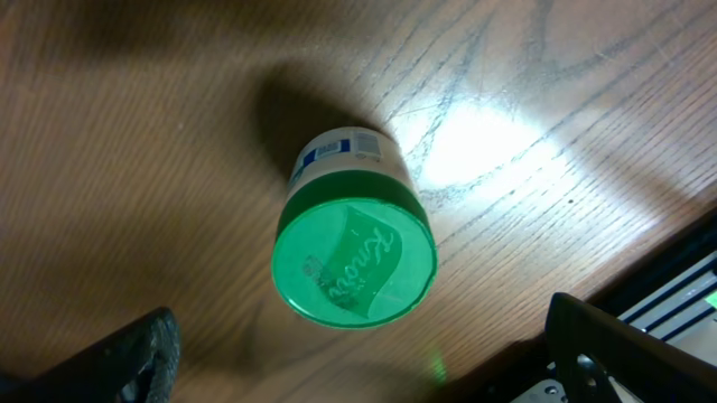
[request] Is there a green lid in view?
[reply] Yes.
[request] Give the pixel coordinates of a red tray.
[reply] Not in this picture.
